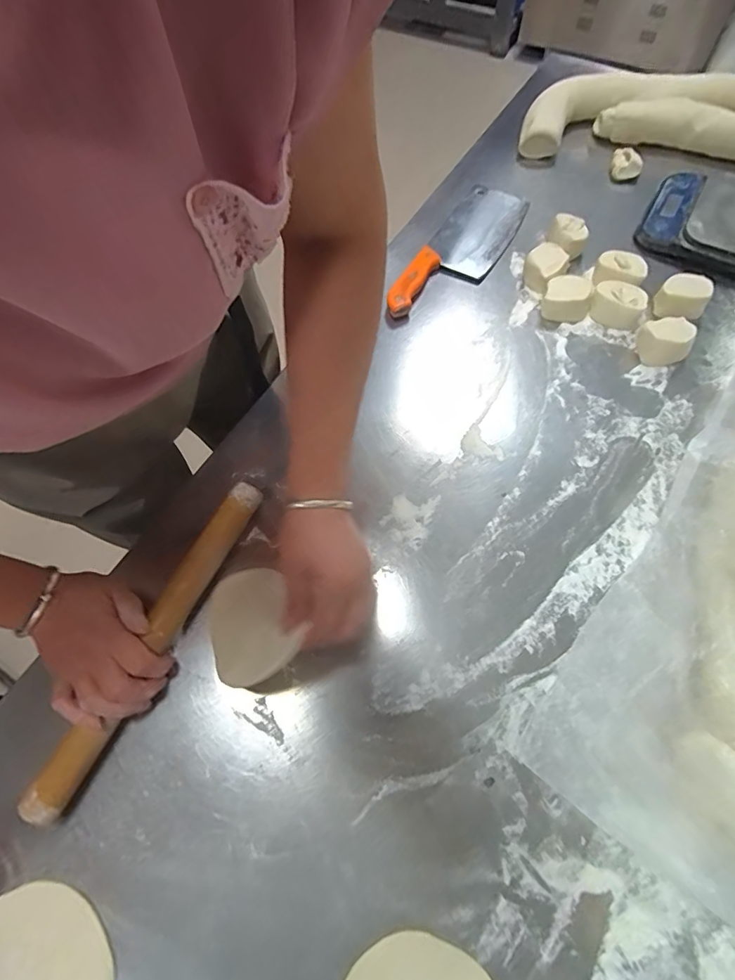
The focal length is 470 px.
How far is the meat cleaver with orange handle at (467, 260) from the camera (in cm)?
63.3
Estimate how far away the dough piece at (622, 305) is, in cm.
57.3
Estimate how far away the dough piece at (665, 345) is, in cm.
54.5
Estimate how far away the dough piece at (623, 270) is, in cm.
59.4
